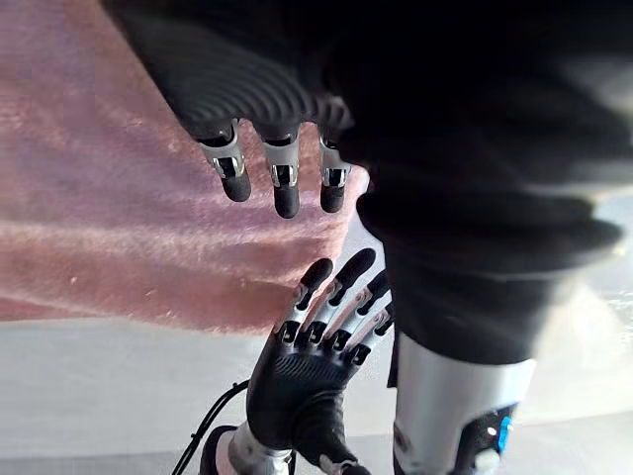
Compute the depth of the spot at pixel (477,375) in camera coordinates.
Answer: 8.1 centimeters
Please compare the spot at pixel (445,183) and the spot at pixel (477,361) and say which is nearer to the camera.
Answer: The spot at pixel (445,183)
Could you check which is nearer to the camera, the spot at pixel (294,346) or the spot at pixel (400,446)?
Answer: The spot at pixel (400,446)
